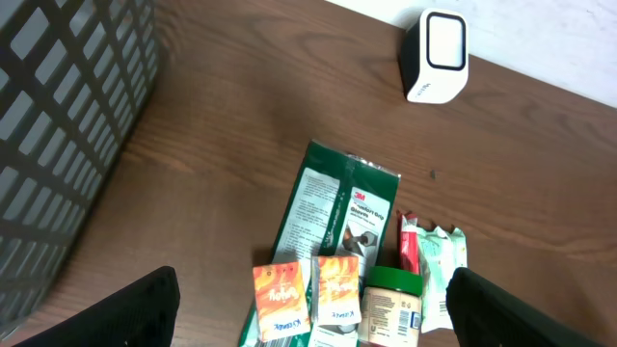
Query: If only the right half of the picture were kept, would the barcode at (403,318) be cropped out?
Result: No
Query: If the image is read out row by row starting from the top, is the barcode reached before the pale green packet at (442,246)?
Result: No
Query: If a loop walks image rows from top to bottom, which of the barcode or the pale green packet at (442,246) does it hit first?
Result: The pale green packet
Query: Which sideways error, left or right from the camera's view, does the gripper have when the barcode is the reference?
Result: Left
